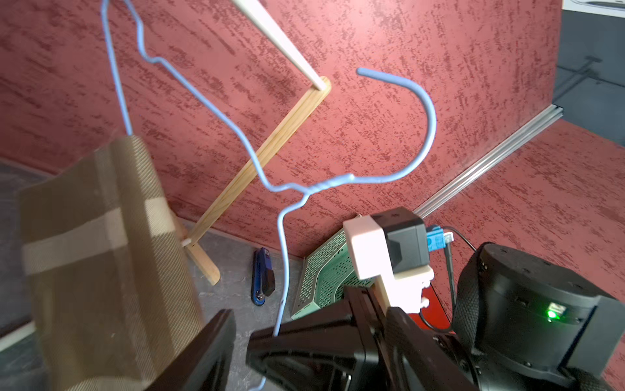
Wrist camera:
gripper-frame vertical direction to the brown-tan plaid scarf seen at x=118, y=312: down
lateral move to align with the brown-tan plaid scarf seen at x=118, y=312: left 152 mm
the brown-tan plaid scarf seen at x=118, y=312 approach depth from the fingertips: 53 mm
